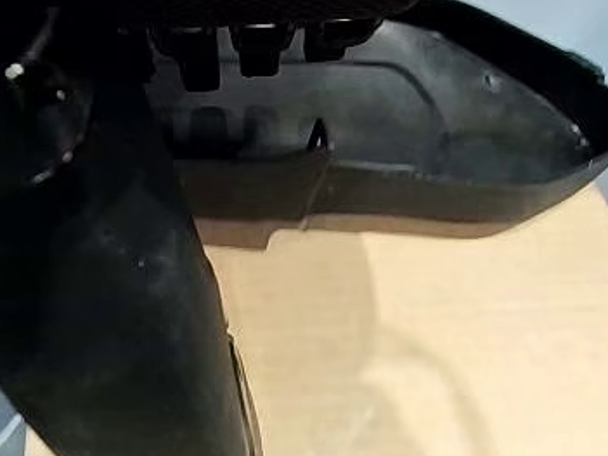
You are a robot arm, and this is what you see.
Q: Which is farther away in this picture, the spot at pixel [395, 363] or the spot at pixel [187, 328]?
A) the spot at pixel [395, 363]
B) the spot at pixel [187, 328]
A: A)
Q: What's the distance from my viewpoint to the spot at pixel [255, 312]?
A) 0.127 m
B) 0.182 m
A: B)
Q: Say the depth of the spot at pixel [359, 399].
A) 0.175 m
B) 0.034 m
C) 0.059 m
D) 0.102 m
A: A)
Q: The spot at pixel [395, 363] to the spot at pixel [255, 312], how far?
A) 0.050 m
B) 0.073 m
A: A)
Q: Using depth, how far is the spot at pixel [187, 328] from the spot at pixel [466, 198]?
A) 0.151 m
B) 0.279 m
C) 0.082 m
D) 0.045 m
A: A)
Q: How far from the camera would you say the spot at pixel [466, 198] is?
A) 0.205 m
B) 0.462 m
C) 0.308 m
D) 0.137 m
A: A)
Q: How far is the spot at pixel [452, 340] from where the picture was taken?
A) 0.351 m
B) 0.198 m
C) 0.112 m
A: B)
